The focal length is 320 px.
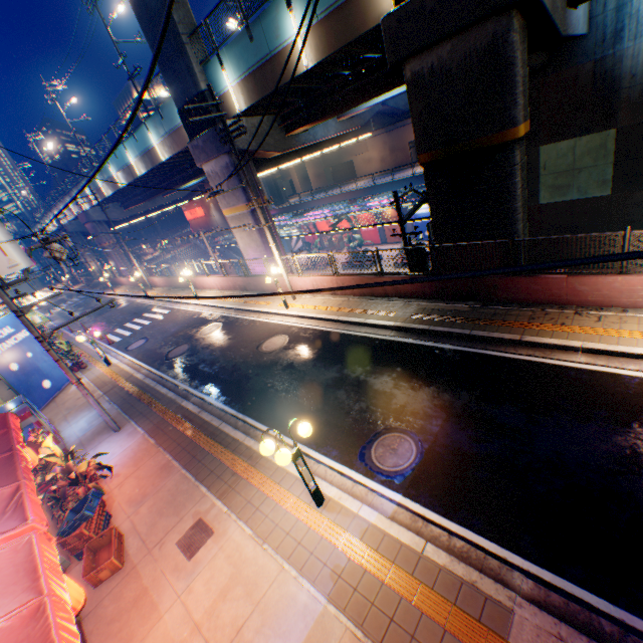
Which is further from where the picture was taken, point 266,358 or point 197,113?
point 197,113

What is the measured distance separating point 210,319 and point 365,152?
5088cm

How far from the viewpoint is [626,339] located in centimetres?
802

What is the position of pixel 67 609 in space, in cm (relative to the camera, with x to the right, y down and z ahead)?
(-254, 288, 322)

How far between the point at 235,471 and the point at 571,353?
931 centimetres

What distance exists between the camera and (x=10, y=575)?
351 centimetres

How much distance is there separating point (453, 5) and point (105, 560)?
16585 mm

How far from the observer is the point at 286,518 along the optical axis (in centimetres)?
679

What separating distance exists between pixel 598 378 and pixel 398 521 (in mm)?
5789

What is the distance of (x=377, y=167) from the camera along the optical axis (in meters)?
57.6

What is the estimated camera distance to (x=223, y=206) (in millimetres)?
20719

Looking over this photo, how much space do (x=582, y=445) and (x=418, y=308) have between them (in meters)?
6.94

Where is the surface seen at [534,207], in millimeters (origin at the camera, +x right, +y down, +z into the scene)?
(12233, -6534, 18422)

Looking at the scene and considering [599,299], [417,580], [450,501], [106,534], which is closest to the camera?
[417,580]

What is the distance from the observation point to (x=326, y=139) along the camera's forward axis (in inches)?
902

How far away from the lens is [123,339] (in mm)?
21938

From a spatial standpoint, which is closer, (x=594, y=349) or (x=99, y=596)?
(x=99, y=596)

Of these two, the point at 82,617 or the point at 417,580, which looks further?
the point at 82,617

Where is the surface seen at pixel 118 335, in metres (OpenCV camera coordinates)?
(-14.65, 0.98, 23.16)

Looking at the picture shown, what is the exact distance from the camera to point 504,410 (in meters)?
7.62

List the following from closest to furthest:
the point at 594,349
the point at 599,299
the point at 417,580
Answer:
the point at 417,580 < the point at 594,349 < the point at 599,299

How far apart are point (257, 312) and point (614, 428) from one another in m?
15.2

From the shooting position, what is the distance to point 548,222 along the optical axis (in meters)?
18.4
